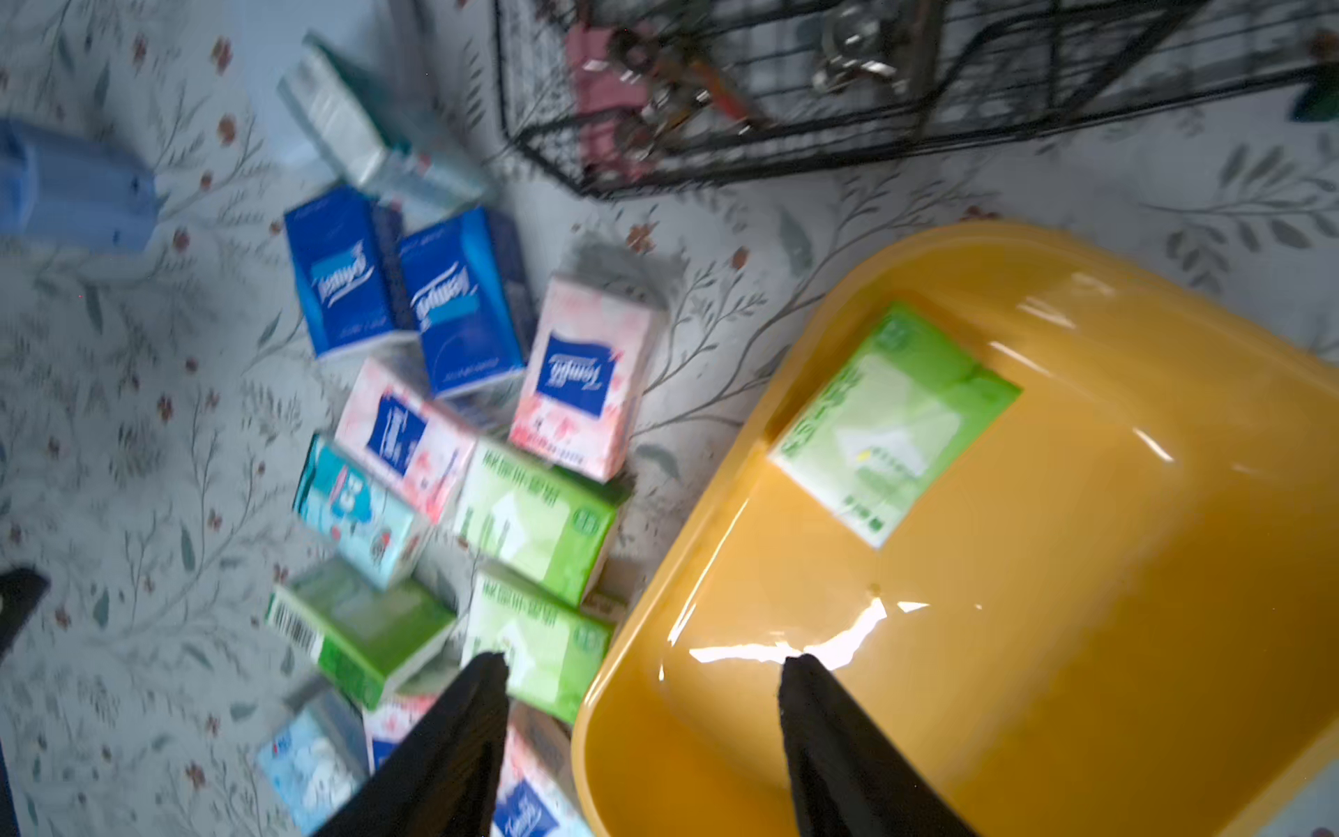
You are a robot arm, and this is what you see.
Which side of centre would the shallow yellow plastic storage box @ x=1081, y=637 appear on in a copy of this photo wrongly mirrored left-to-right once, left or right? left
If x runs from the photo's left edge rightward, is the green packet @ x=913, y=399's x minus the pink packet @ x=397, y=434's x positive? yes
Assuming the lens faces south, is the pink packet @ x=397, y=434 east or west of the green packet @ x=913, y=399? east
